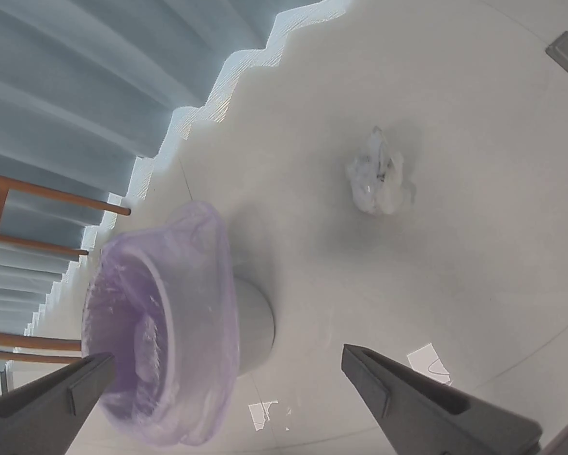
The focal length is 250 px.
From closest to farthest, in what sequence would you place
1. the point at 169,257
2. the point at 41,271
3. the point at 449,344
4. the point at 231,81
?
the point at 169,257, the point at 449,344, the point at 231,81, the point at 41,271

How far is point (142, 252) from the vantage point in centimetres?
24.5

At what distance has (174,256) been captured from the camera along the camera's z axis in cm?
25.0

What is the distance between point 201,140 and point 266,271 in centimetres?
40.5

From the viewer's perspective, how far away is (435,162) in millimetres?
360

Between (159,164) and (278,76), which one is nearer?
(278,76)

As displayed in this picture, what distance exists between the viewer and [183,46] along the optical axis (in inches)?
19.04

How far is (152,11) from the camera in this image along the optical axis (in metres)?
0.388

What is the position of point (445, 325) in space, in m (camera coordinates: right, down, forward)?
(0.224, 0.128, 0.308)

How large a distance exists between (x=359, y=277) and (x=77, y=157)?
0.750 meters

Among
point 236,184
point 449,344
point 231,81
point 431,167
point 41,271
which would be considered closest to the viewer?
point 449,344

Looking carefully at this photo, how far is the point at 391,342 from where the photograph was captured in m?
0.333

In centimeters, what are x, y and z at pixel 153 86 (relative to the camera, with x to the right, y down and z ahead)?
(-31.9, -36.8, 53.6)

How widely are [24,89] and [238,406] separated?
78.2 centimetres

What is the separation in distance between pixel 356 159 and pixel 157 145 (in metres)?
0.551

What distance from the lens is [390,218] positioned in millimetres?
374

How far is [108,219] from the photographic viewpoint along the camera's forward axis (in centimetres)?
78.2

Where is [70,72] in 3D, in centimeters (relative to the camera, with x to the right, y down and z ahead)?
(-45.5, -35.9, 37.3)

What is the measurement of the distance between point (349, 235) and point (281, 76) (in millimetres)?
403

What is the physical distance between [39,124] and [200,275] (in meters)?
0.634

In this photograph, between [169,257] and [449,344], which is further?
[449,344]

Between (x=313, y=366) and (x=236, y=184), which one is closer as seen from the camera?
(x=313, y=366)

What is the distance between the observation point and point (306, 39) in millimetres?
532
